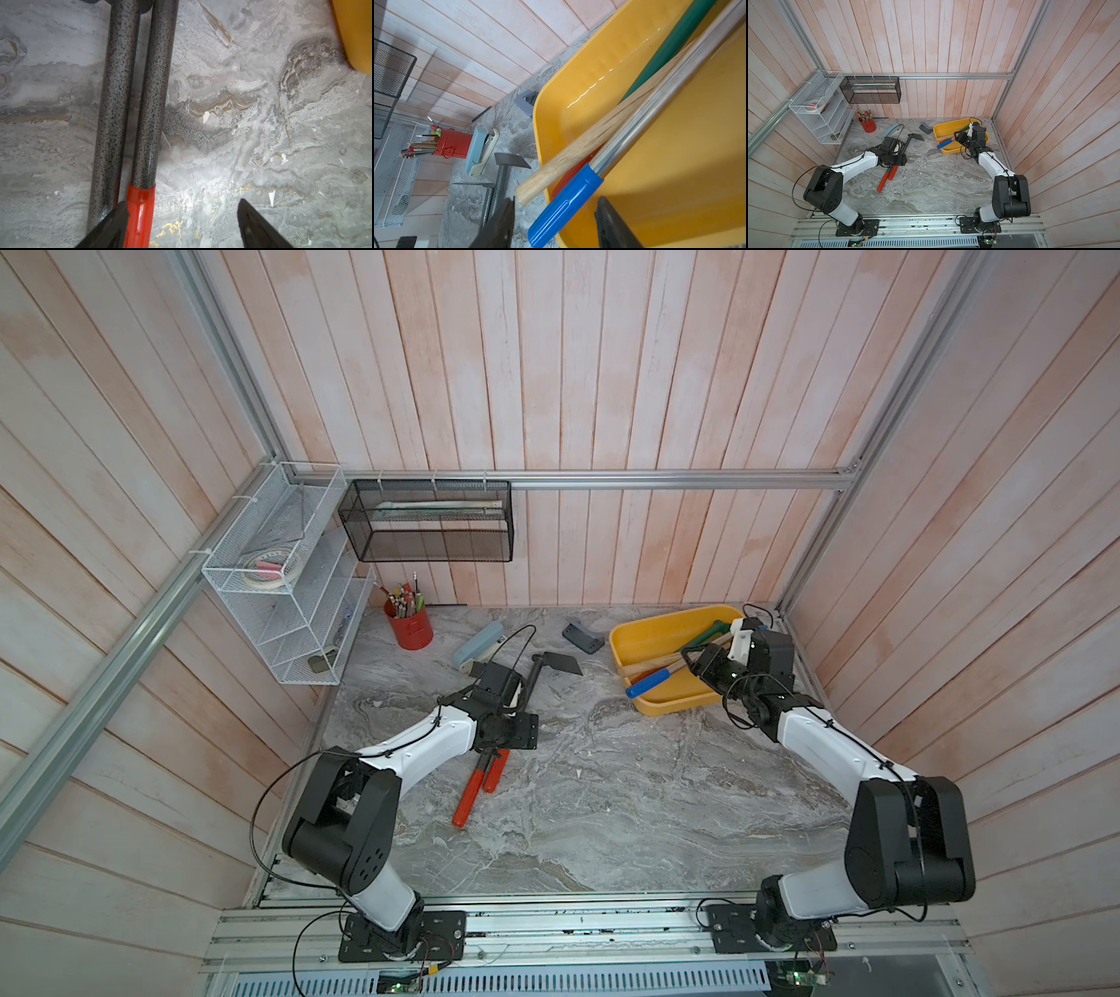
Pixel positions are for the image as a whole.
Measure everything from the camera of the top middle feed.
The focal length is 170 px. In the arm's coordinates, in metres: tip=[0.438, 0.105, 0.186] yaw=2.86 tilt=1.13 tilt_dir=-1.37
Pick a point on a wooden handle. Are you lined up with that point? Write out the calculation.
Wooden handle: pixel (585, 142)
Spot straight below the gripper: (653, 205)
Offset right in the picture ≈ -0.036 m
Offset up in the picture ≈ 0.061 m
Picture right, in the arm's axes = (cos(yaw), sin(yaw)) = (cos(2.86), sin(2.86)) = (-0.961, 0.278)
Picture up, in the arm's axes = (-sin(yaw), cos(yaw)) = (-0.278, -0.961)
Move = offset right · picture right + offset up · picture up = -0.036 · (-0.961, 0.278) + 0.061 · (-0.278, -0.961) = (0.018, -0.069) m
New position = tip + move = (0.438, 0.105) + (0.018, -0.069) = (0.456, 0.036) m
Length of the move = √(0.018² + (-0.069)²) = 0.071 m
Lined up (within 0.02 m)? 0.071 ≥ 0.02, so no
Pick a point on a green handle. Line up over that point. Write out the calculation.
Green handle: pixel (690, 22)
Spot straight below the gripper: (653, 205)
Offset right in the picture ≈ 0.094 m
Offset up in the picture ≈ 0.185 m
Picture right, in the arm's axes = (cos(yaw), sin(yaw)) = (cos(2.86), sin(2.86)) = (-0.961, 0.278)
Picture up, in the arm's axes = (-sin(yaw), cos(yaw)) = (-0.278, -0.961)
Move = offset right · picture right + offset up · picture up = 0.094 · (-0.961, 0.278) + 0.185 · (-0.278, -0.961) = (-0.142, -0.152) m
New position = tip + move = (0.438, 0.105) + (-0.142, -0.152) = (0.296, -0.047) m
Length of the move = √((-0.142)² + (-0.152)²) = 0.208 m
Already lined up (within 0.02 m)? 0.208 ≥ 0.02, so no
